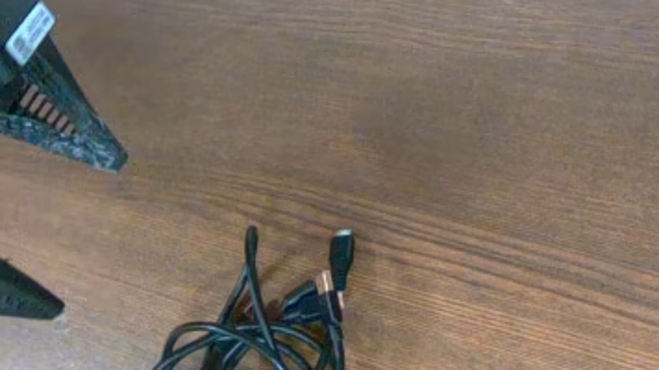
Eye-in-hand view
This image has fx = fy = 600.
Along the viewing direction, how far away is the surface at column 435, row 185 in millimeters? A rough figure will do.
403 millimeters.
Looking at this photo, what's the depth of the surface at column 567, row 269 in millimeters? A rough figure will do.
352 millimeters.
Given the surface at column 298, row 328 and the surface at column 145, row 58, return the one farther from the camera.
The surface at column 145, row 58.
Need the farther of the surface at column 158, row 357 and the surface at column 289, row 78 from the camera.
The surface at column 289, row 78.
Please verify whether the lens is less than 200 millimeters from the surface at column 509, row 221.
No.
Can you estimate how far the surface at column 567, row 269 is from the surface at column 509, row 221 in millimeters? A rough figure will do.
46 millimeters.
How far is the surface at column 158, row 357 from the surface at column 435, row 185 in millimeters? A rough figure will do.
220 millimeters.
